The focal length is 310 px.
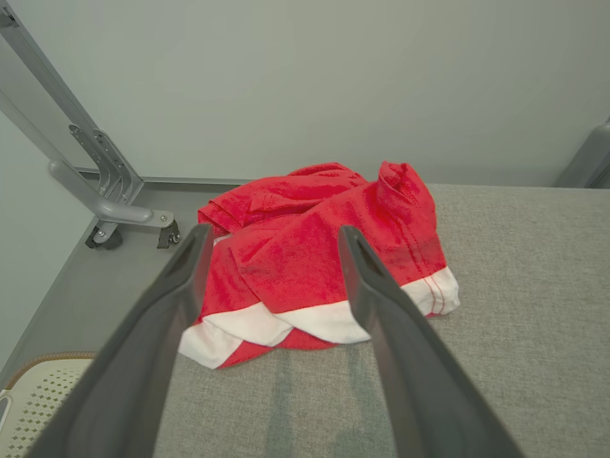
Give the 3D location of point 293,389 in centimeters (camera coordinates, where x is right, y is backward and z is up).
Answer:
(-0.8, -21.7, -11.1)

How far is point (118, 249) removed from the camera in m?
0.73

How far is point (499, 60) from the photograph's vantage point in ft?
1.44

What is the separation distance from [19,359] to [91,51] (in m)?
0.64

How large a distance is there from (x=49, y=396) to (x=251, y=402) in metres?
0.55

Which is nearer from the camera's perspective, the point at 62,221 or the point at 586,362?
the point at 586,362

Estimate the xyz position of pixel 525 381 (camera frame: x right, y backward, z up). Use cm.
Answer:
(13.5, -20.5, -9.4)

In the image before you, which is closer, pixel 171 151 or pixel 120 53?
pixel 120 53

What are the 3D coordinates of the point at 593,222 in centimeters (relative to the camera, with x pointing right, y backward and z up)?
(23.5, -27.4, 0.5)

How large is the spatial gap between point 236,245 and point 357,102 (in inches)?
15.42

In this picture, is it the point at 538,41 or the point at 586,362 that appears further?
the point at 538,41

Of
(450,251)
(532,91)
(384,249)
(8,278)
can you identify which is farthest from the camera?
(8,278)

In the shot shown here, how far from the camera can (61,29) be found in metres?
0.47

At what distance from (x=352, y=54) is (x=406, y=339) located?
480 millimetres

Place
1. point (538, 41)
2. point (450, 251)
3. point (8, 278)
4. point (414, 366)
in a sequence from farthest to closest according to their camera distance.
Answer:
1. point (8, 278)
2. point (538, 41)
3. point (450, 251)
4. point (414, 366)

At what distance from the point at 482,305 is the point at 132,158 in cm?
78.7

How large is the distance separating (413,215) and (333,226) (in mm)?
51

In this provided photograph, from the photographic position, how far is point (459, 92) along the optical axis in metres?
0.48

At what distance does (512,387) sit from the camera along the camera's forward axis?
0.669 feet

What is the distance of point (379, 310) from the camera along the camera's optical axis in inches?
3.15

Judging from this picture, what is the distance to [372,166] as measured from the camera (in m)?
0.63

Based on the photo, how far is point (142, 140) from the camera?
2.212ft

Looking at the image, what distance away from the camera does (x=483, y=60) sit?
0.44 m
